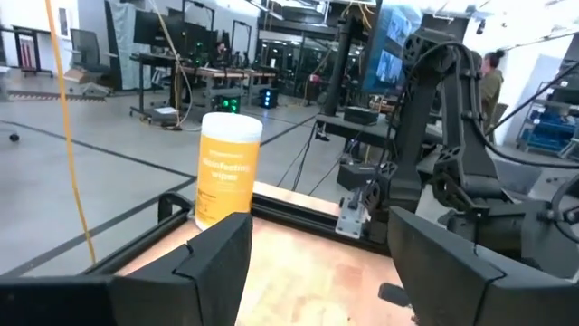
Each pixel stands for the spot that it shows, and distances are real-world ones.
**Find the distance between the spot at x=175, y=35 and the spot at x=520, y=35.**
about 5.64 m

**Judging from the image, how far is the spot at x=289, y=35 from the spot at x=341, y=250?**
about 5.60 m

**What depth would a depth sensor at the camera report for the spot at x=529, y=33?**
about 4.89 m

